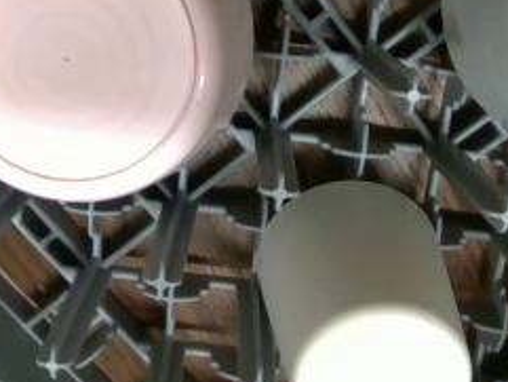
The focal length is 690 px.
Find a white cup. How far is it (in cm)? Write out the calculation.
Pixel: (355, 288)
Endpoints: (279, 343), (452, 290)
Size in pixels = sqrt((452 - 279)^2 + (343 - 290)^2) = 181 px
Real size ≈ 6.0 cm
Distance = focal length * real size / size in pixels = 690 * 6.0 / 181 = 22.9 cm
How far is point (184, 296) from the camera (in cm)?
32.0
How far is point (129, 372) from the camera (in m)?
0.342
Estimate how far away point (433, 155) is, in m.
0.291
